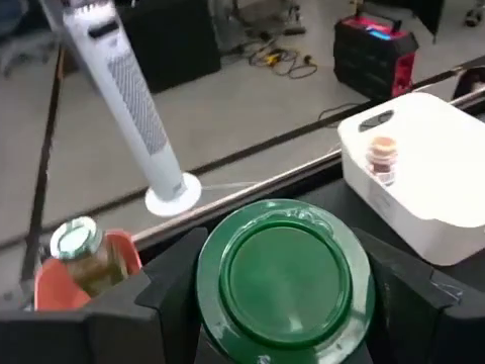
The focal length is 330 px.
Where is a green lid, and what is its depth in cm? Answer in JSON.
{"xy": [280, 273], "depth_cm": 8.3}
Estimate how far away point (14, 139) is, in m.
2.430
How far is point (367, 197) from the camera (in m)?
0.407
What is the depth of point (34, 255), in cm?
158.9
